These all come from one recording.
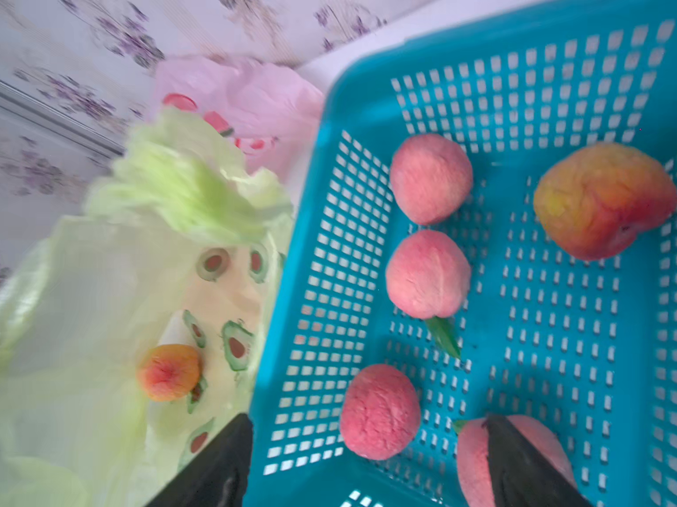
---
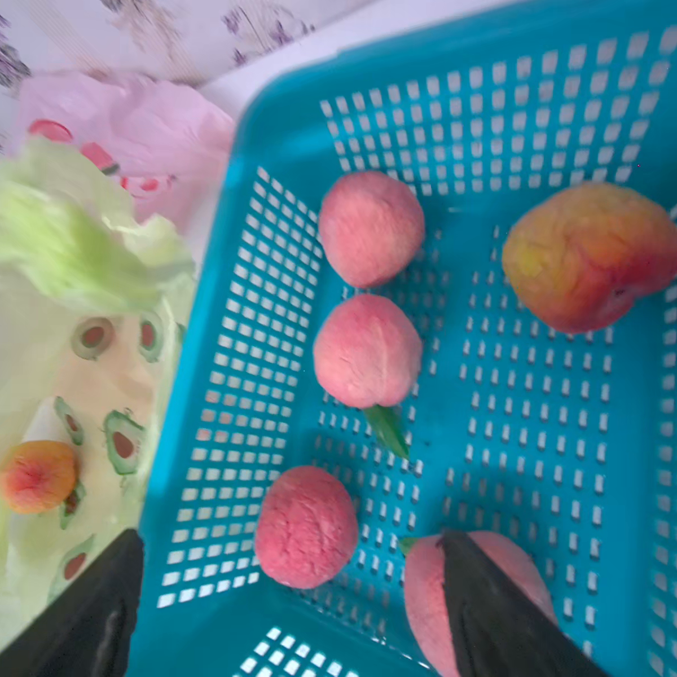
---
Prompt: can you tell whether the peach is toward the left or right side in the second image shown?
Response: left

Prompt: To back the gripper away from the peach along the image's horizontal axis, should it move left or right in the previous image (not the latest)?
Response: right

